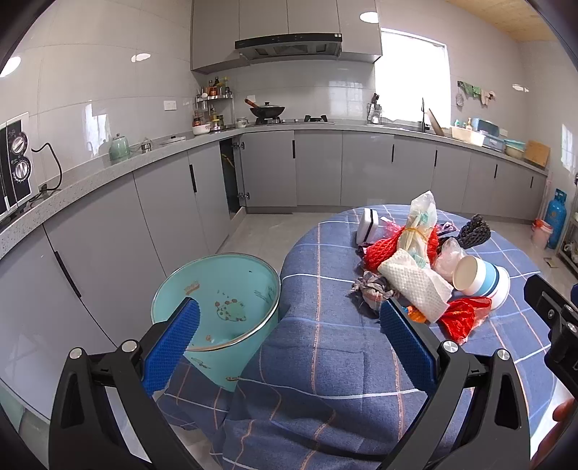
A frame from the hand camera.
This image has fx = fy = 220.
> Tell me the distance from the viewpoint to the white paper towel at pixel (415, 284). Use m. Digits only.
0.237
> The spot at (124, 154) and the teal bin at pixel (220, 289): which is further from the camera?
spot at (124, 154)
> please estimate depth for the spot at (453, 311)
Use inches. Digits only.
8.9
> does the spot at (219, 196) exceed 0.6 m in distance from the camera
Yes
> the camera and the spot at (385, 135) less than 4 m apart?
Yes
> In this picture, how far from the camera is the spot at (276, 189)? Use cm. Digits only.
189.3
